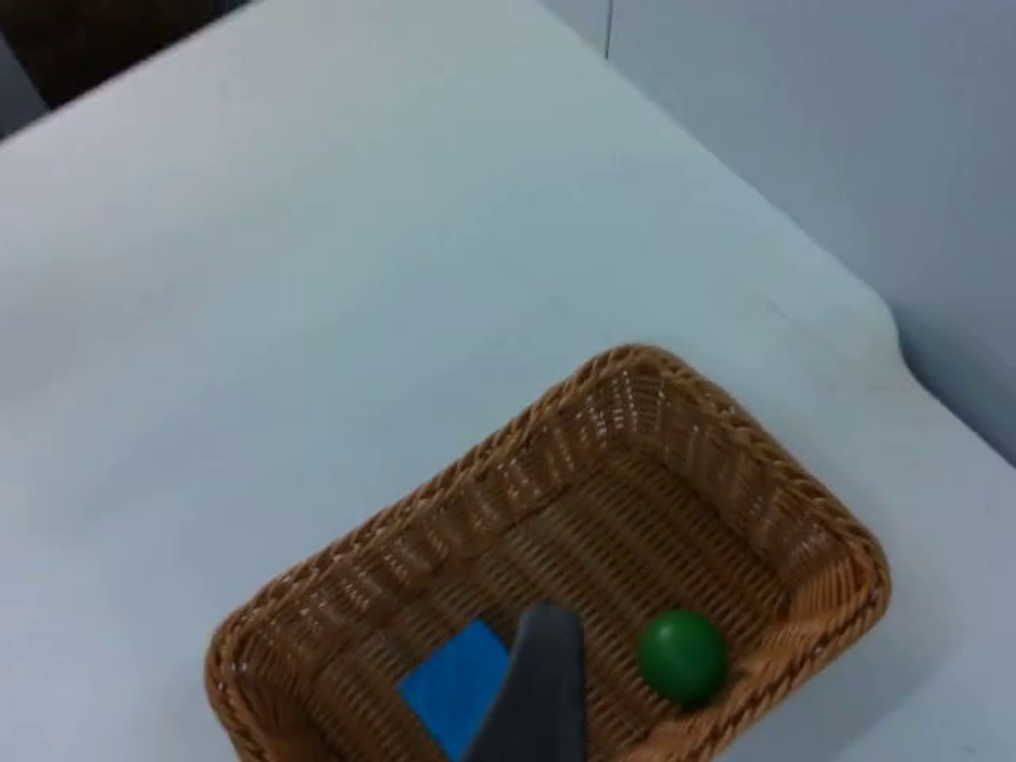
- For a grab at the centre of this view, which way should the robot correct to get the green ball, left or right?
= right
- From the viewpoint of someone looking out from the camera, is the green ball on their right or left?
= right
